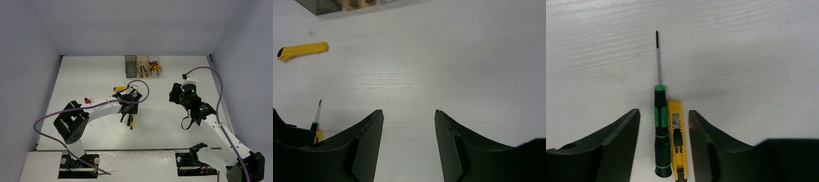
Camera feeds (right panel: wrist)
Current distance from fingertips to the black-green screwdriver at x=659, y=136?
38 mm.
